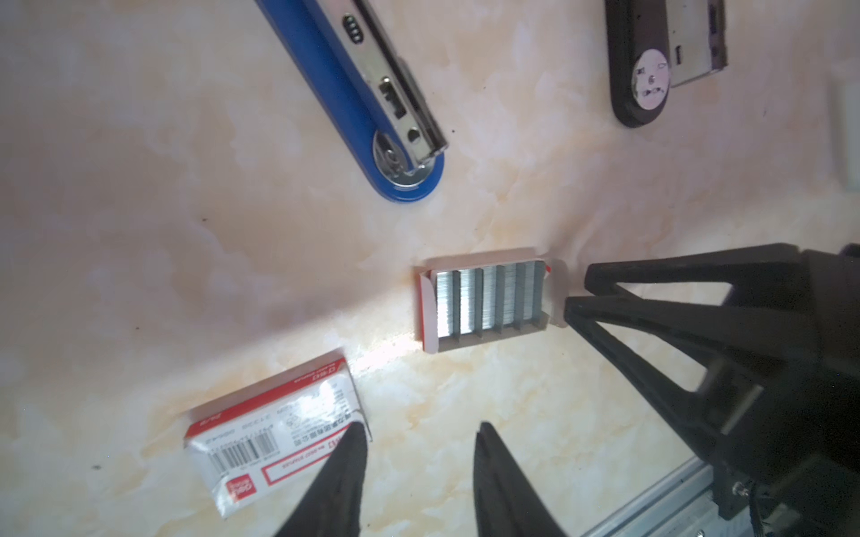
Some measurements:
Input: If a photographer sorted just the staples and the blue stapler into near and far layers, would the staples go in the foreground or the background?
Output: the background
Input: If someone crossed the staples over to the gripper's opposite side, would it move right or left as seen by the camera?
Output: left
